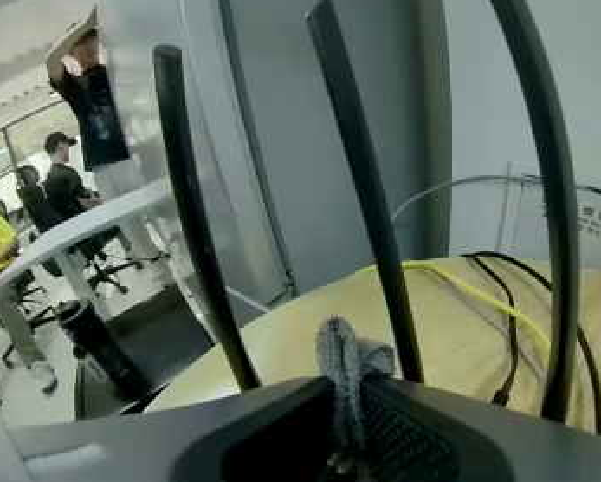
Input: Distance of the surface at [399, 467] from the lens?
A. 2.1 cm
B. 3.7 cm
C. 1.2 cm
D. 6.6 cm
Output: D. 6.6 cm
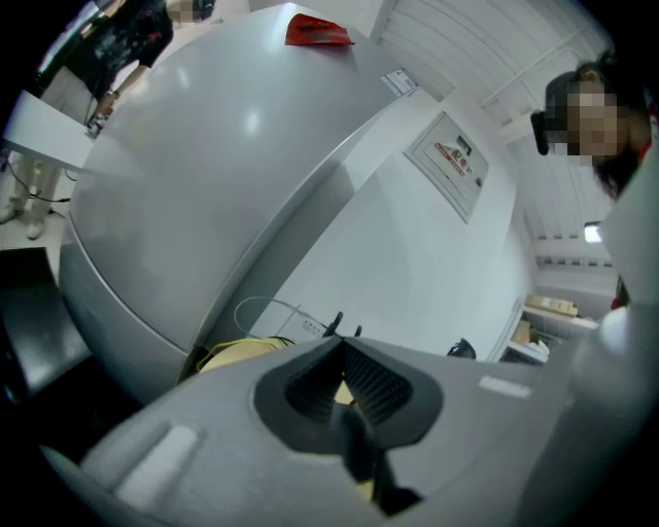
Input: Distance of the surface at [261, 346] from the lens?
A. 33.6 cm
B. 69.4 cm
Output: A. 33.6 cm
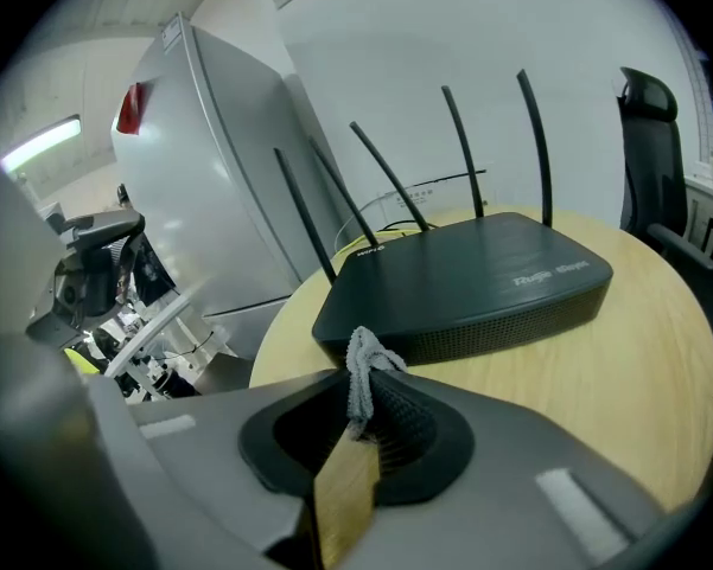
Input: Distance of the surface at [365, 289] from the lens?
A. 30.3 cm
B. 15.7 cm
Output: B. 15.7 cm
